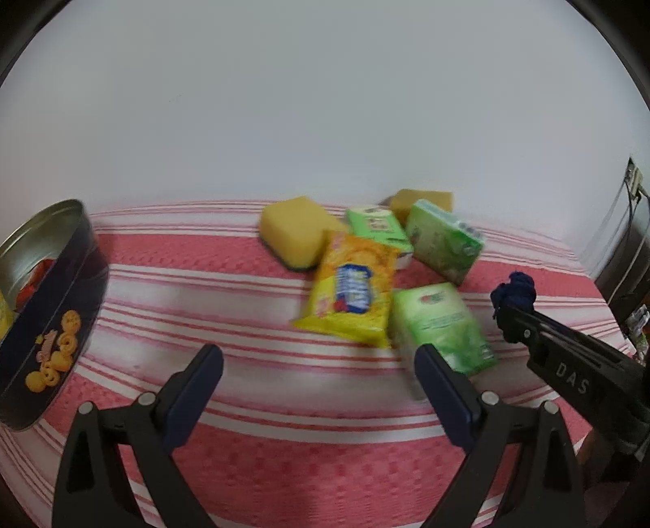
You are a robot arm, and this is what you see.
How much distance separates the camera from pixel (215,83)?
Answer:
19 centimeters
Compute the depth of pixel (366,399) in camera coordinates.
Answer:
13 centimeters
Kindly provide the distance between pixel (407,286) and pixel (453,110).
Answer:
22 centimeters
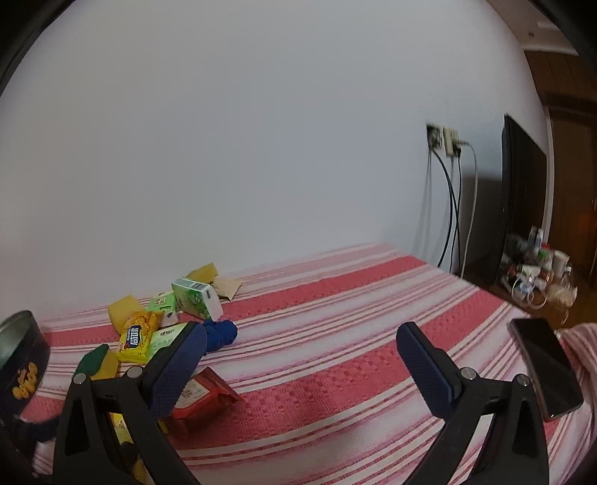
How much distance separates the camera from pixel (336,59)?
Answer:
39 centimeters
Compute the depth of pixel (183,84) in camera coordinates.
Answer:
30 centimeters
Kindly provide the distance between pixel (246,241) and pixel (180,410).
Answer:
35 centimeters
